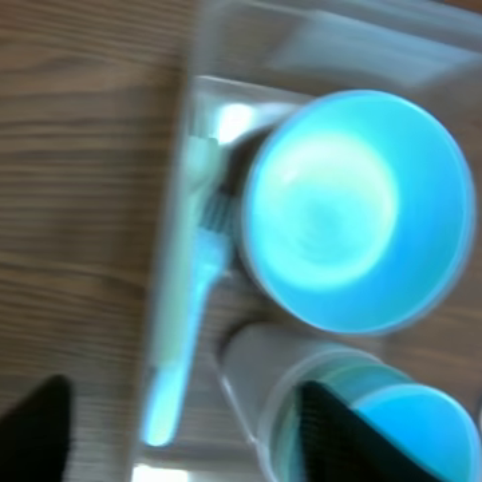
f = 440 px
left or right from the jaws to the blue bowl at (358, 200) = right
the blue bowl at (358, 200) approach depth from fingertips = 17.4 centimetres
